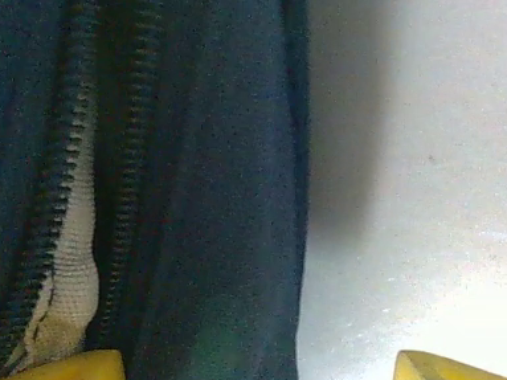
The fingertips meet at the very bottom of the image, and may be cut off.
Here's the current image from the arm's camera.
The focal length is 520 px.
Looking down the gripper's axis, how far ahead of the tips is the zipper track at (80, 109), in cm?
=> Around 0.5cm
Does the zipper track at (80, 109) lie left or right of the jaws?
=> Left
For the tool to point directly at the zipper track at (80, 109), does it move up or down in the camera picture?
=> Up
